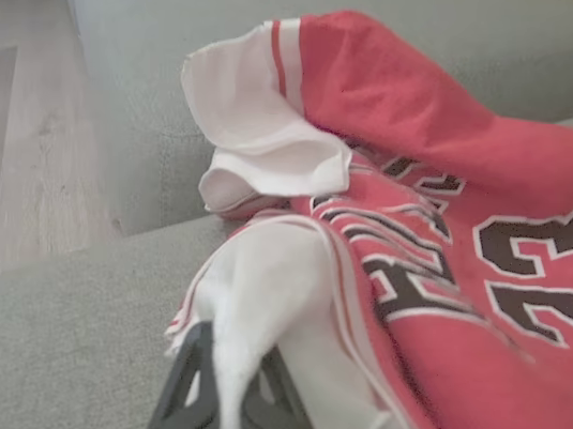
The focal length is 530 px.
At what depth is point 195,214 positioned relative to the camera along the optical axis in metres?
0.47

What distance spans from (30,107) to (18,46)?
0.70 meters

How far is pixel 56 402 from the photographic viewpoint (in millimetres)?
181

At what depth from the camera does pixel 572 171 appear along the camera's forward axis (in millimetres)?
227

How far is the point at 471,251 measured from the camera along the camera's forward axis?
227 mm

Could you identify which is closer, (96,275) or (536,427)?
(536,427)

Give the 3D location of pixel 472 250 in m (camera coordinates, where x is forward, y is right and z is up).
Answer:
(0.229, 0.077, -0.016)

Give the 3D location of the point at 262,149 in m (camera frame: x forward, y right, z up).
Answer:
(0.250, -0.011, 0.030)

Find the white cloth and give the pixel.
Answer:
(269, 302)

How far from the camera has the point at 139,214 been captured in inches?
20.16

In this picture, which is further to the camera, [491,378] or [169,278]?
[169,278]

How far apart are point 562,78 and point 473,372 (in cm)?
51.2

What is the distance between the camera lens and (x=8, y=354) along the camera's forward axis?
20.8 cm

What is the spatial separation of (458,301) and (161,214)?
1.228 feet

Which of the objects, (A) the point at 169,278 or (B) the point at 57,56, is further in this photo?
(B) the point at 57,56

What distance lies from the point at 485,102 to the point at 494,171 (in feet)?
1.07

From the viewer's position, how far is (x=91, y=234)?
919 millimetres

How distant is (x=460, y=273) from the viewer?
8.17 inches
